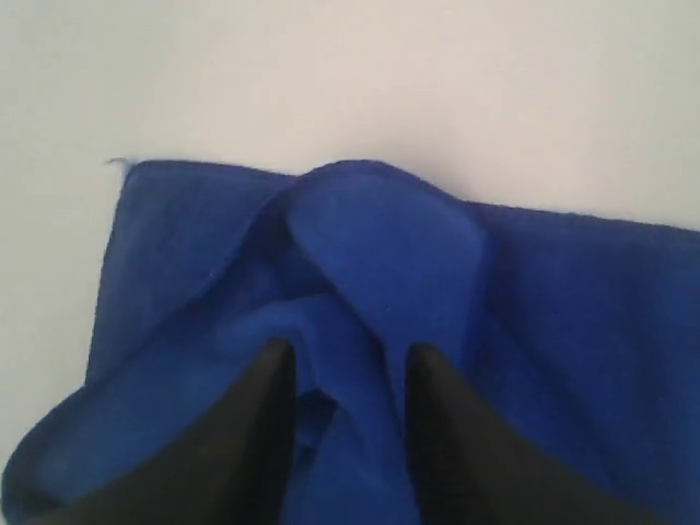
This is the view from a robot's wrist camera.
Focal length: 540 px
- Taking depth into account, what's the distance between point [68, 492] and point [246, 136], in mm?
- Estimated: 180 mm.
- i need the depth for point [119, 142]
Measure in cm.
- About 27.9 cm from the camera.
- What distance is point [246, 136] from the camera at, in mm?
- Roughly 249 mm from the viewpoint.
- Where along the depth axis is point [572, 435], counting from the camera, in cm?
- 18.0 cm.
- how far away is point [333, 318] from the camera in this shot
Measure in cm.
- Depth: 20.5 cm.
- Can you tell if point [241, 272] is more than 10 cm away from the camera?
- Yep
